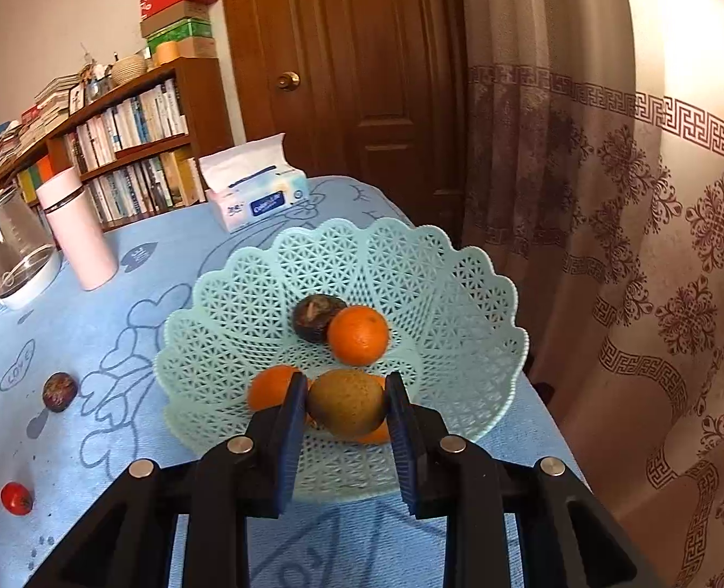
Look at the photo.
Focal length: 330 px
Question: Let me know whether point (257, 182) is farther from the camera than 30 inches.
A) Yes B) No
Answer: B

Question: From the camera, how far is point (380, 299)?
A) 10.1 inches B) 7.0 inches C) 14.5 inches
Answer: A

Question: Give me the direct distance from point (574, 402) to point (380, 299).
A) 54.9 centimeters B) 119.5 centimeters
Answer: A

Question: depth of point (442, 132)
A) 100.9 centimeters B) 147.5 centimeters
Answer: A

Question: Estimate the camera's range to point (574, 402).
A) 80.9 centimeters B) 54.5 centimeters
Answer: B

